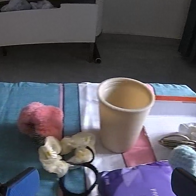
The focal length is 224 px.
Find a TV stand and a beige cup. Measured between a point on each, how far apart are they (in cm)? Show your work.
TV stand: at (43, 16), depth: about 107.1 cm
Beige cup: at (124, 112), depth: about 30.8 cm
Difference across the image: about 64.7 cm
Depth difference = 107.1 - 30.8 = 76.3 cm
Distance = sqrt(difference across the image^2 + depth difference^2) = sqrt(64.7^2 + 76.3^2) = 100.0 cm
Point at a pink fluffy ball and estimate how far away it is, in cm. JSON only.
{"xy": [39, 119], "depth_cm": 33.9}
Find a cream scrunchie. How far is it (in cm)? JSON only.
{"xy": [66, 152], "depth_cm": 34.2}
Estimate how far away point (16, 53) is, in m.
1.448
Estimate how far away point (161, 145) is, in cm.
39.4
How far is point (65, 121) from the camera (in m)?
0.432
